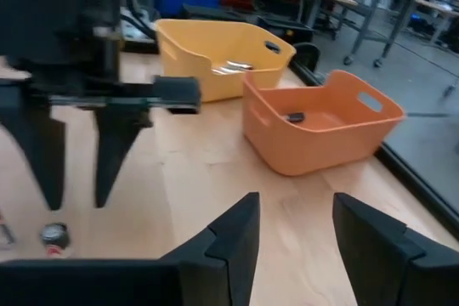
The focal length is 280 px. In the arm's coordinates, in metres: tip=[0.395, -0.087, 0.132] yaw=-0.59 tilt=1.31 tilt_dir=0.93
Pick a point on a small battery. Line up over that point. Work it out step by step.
Small battery: pixel (54, 235)
Where the gripper would land: below the image
Gap right in the image ≈ -0.128 m
Gap up in the image ≈ 0.028 m
Image right, in the arm's axes = (cos(yaw), sin(yaw)) = (cos(-0.59), sin(-0.59)) = (0.831, -0.556)
Image up, in the arm's axes = (-sin(yaw), cos(yaw)) = (0.556, 0.831)
Move = gap right × image right + gap up × image up = -0.128 × (0.831, -0.556) + 0.028 × (0.556, 0.831) = (-0.091, 0.094) m
Target = tip + move = (0.395, -0.087) + (-0.091, 0.094) = (0.304, 0.007) m
Length of the move = √((-0.091)² + 0.094²) = 0.131 m
Lined up before moving (within 0.02 m)? 0.131 ≥ 0.02, so no
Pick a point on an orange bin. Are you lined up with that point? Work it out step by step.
Orange bin: pixel (340, 133)
Where the gripper would land: below the image
Gap right in the image ≈ 0.078 m
Gap up in the image ≈ 0.182 m
Image right, in the arm's axes = (cos(yaw), sin(yaw)) = (cos(-0.59), sin(-0.59)) = (0.831, -0.556)
Image up, in the arm's axes = (-sin(yaw), cos(yaw)) = (0.556, 0.831)
Move = gap right × image right + gap up × image up = 0.078 × (0.831, -0.556) + 0.182 × (0.556, 0.831) = (0.166, 0.108) m
Target = tip + move = (0.395, -0.087) + (0.166, 0.108) = (0.561, 0.021) m
Length of the move = √(0.166² + 0.108²) = 0.198 m
Lined up (within 0.02 m)? 0.198 ≥ 0.02, so no
